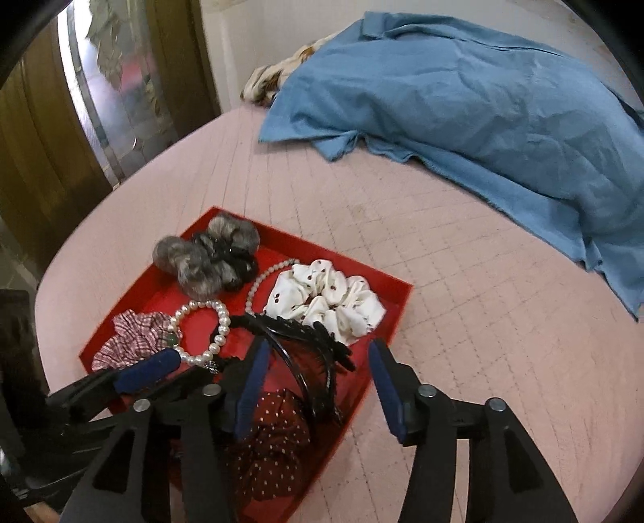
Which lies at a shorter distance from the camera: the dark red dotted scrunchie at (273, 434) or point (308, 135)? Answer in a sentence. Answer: In the depth comparison of the dark red dotted scrunchie at (273, 434) and point (308, 135), the closer one is the dark red dotted scrunchie at (273, 434).
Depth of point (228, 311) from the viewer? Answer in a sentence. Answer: Point (228, 311) is at a depth of 8.6 inches.
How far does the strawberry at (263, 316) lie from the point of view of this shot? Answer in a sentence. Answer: I don't see any strawberry in this image.
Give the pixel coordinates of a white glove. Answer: I don't see the white glove anywhere in the frame.
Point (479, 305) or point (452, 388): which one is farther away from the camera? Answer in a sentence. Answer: Comparing how far point (479, 305) and point (452, 388) are from the camera, the farther is point (479, 305).
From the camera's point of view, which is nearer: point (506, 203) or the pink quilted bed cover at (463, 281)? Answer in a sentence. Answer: Comparing point (506, 203) and the pink quilted bed cover at (463, 281), the smaller distance from the camera belongs to the pink quilted bed cover at (463, 281).
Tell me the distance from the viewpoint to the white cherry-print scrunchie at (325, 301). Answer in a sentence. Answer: From where the picture was taken, the white cherry-print scrunchie at (325, 301) is about 7.4 inches away.
